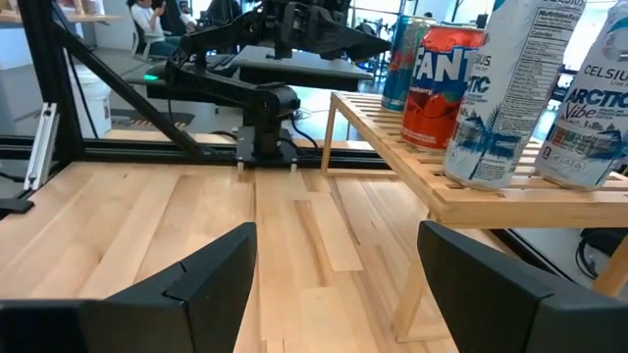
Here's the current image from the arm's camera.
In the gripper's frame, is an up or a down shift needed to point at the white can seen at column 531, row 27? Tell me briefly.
Move up.

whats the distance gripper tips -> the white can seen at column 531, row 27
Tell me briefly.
My estimate: 8.4 inches.

